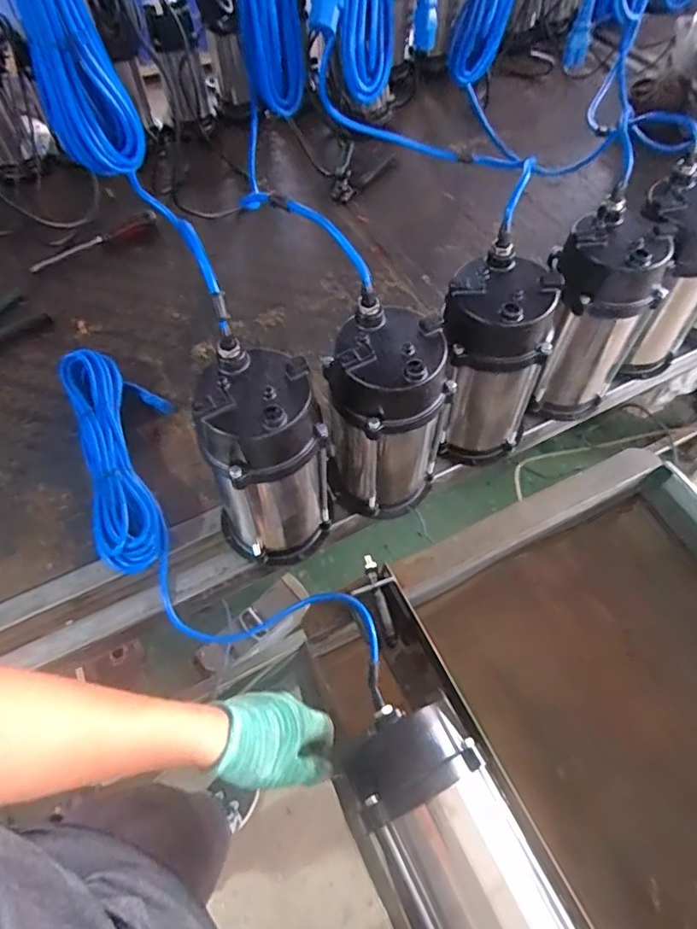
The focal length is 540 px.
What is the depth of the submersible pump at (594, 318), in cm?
69.7
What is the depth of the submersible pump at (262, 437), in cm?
59.9
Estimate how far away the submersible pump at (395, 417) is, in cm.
62.9
